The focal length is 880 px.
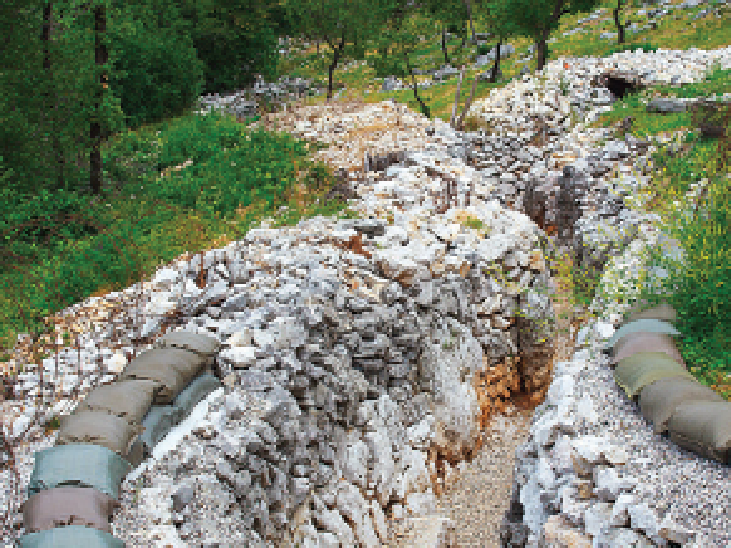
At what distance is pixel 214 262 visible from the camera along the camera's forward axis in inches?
428

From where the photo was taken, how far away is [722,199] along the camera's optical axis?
9.05 m

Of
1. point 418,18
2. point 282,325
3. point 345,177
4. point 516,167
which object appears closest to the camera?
point 282,325

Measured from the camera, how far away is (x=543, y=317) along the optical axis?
14.2 metres

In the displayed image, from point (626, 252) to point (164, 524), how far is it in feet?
24.3

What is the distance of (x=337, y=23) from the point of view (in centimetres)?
3262

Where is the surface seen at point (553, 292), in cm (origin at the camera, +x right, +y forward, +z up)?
(323, 1497, -33)

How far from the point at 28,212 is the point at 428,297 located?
800cm

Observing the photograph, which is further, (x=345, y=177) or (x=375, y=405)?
(x=345, y=177)

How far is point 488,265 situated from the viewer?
1391 centimetres

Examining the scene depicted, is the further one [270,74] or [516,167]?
[270,74]

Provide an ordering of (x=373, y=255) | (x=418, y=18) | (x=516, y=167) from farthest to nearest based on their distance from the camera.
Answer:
(x=418, y=18)
(x=516, y=167)
(x=373, y=255)

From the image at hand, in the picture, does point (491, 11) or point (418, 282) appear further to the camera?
point (491, 11)

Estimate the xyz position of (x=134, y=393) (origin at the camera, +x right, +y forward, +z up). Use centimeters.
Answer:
(-205, 794, -107)

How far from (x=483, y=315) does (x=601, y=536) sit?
24.0ft

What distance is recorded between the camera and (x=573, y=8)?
3009 centimetres

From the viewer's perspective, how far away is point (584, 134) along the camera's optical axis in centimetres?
2049

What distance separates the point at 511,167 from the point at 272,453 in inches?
545

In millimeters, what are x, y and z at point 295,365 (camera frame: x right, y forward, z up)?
(-731, 9315, -971)

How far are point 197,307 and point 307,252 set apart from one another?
184 cm

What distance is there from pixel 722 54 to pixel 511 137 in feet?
25.5

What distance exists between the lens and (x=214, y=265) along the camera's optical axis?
10832mm

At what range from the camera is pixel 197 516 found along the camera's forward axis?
7267mm
